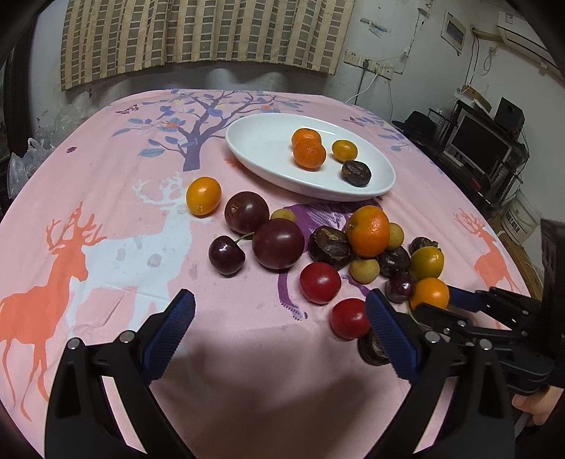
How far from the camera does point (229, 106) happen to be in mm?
432

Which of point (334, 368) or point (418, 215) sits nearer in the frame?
point (334, 368)

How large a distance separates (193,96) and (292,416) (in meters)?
0.659

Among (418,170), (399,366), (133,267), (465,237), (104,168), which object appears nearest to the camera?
(399,366)

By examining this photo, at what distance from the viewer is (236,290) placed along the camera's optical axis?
0.160 m

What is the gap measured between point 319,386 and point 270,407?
0.036 meters

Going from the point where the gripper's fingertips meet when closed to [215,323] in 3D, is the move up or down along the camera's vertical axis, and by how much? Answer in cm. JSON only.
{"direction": "down", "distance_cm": 2.9}

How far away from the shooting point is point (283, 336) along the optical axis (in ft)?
0.457

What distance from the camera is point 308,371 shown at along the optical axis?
12.3 centimetres

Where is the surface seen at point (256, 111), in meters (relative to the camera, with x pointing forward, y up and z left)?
(0.438, 0.277, 0.052)

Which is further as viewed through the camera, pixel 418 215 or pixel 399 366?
pixel 418 215

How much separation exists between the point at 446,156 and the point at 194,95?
3.943ft

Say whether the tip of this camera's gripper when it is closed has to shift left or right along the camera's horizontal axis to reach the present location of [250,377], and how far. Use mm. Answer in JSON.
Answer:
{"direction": "left", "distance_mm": 19}

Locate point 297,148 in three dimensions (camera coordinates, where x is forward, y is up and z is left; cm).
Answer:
(27.1, 11.1, -2.4)

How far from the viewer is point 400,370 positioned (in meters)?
0.062

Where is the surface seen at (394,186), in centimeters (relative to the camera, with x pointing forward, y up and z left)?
(31.7, 7.6, -19.0)

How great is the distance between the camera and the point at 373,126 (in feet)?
1.796

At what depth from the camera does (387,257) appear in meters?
0.181

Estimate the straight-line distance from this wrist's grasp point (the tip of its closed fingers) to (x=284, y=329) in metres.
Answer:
0.037

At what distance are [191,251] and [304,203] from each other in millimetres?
132

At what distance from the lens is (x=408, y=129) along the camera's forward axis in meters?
1.008

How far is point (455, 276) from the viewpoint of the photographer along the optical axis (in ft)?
0.659

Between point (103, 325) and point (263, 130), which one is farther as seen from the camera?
point (263, 130)

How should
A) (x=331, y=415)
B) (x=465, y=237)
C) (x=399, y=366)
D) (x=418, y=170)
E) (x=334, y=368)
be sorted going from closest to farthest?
(x=399, y=366) → (x=331, y=415) → (x=334, y=368) → (x=465, y=237) → (x=418, y=170)

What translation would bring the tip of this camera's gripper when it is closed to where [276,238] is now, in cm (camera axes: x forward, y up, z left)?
(2.9, 3.0, 0.2)

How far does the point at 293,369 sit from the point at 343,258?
0.318ft

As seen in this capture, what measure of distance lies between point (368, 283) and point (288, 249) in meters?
0.083
